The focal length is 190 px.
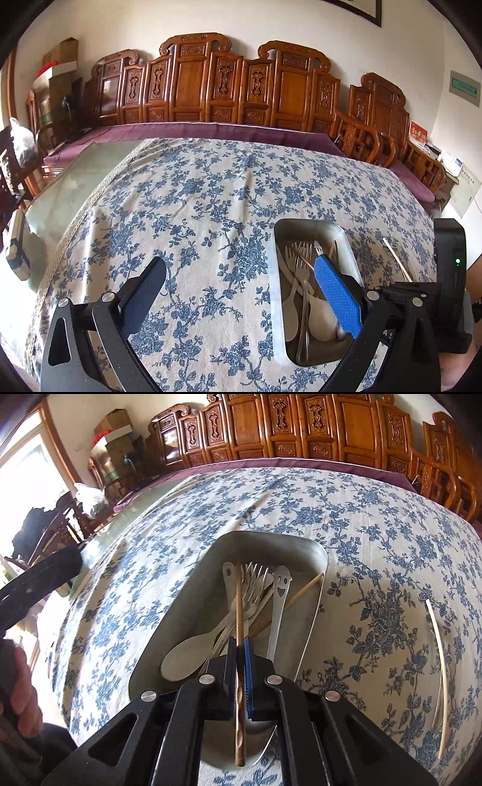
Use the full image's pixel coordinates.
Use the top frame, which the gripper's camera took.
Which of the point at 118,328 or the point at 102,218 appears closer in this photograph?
the point at 118,328

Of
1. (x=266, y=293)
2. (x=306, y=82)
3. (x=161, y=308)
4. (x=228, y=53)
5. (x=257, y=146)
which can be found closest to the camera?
(x=161, y=308)

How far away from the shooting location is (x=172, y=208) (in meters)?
0.344

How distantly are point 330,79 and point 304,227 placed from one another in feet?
4.155

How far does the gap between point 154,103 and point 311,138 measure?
1106 millimetres

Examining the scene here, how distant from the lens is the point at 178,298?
0.216 meters

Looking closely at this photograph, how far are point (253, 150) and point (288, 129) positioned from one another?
0.737 metres

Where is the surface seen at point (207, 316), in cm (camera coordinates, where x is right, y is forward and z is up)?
(-4.3, 20.4, -14.1)

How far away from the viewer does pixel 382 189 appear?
0.494m

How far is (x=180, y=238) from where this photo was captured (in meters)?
0.294

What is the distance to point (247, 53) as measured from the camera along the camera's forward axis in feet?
3.139

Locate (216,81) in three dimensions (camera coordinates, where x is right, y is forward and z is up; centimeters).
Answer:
(-16.6, 102.6, 82.4)

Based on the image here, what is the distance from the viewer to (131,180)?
0.406 metres

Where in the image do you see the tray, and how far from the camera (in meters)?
(279, 302), 0.177 meters

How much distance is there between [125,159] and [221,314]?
1.671 ft

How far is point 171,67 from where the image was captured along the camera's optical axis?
0.959 metres

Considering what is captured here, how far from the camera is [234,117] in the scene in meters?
1.145

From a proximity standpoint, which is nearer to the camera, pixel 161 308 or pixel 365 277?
pixel 161 308
